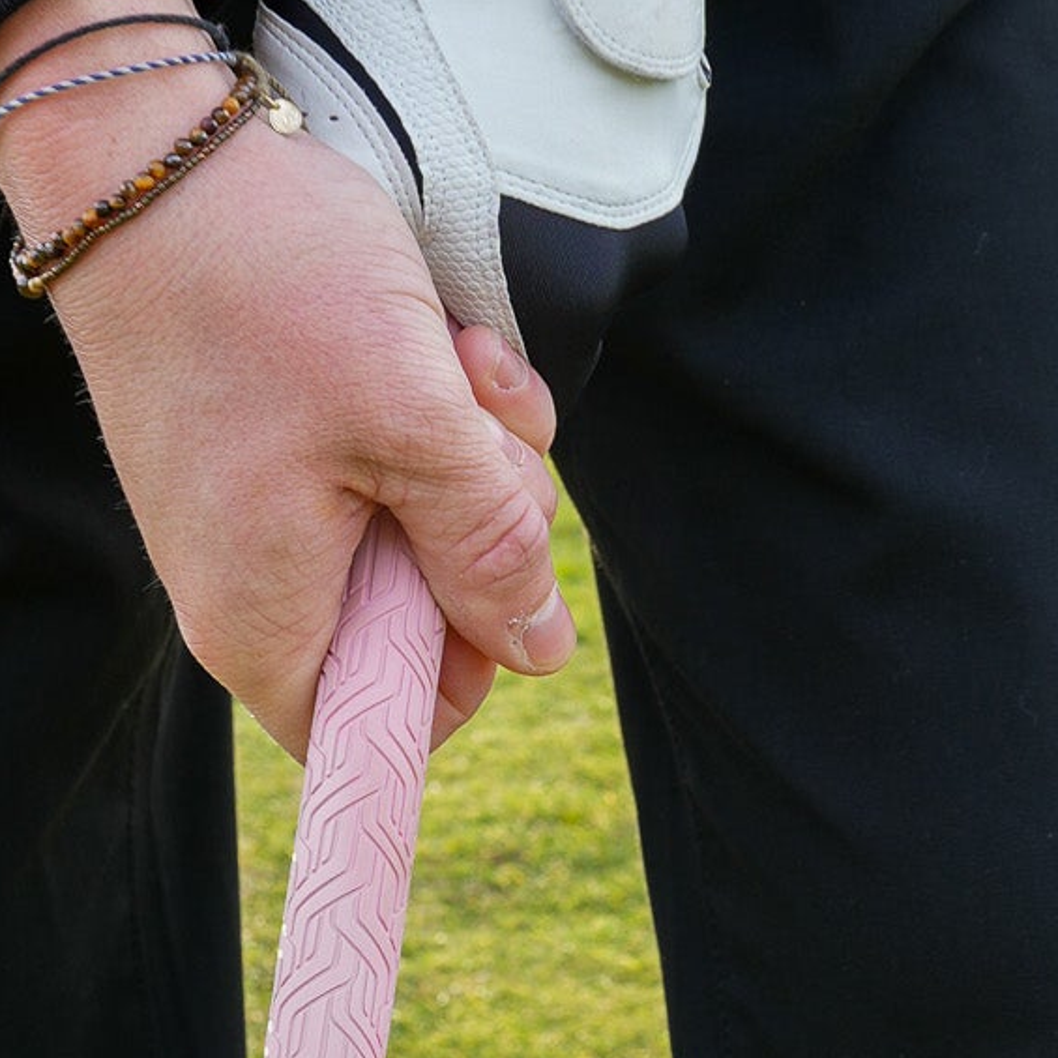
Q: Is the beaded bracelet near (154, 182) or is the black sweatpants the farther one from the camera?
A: the black sweatpants
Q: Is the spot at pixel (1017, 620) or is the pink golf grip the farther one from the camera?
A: the spot at pixel (1017, 620)
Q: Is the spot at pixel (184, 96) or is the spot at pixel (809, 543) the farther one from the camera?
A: the spot at pixel (809, 543)
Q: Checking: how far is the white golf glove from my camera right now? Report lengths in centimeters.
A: 63.5 cm
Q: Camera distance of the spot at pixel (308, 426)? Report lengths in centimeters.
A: 59.8 cm
